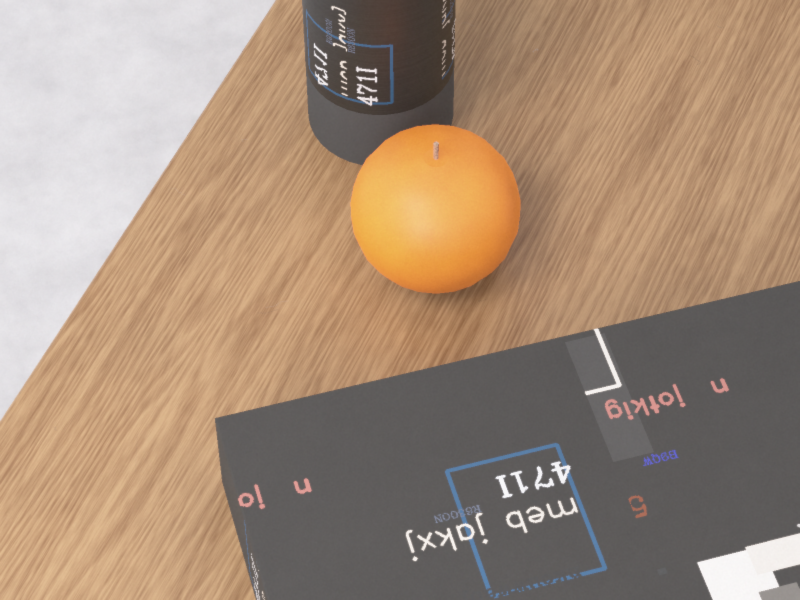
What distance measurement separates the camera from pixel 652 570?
105.1cm

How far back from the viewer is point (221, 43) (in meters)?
2.59

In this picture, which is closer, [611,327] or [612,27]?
[611,327]

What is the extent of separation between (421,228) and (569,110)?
0.538 ft

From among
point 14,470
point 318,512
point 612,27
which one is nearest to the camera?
point 318,512

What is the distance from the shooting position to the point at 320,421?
3.606 feet

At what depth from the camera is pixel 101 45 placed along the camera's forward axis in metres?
2.59

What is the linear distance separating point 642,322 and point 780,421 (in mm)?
81

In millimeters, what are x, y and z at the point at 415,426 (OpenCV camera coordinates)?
(7, 57, 1097)

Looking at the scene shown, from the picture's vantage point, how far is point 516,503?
1072 millimetres

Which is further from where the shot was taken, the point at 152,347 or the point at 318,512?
the point at 152,347

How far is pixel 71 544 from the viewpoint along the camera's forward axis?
3.687 ft

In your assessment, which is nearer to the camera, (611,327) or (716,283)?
(611,327)

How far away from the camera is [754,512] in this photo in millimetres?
1068

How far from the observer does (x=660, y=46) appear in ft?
4.30

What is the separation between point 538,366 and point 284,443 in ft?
0.40

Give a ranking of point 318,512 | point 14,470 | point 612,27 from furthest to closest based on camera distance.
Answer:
point 612,27, point 14,470, point 318,512

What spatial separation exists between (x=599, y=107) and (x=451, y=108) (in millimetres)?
80

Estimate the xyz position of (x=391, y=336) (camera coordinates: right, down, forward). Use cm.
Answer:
(-0.4, 1.8, 119.5)

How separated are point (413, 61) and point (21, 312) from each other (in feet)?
4.06

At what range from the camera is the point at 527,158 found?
1263 millimetres

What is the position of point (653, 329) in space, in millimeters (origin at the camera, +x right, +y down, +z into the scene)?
(117, 14, 1129)

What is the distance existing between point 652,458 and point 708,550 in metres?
0.05
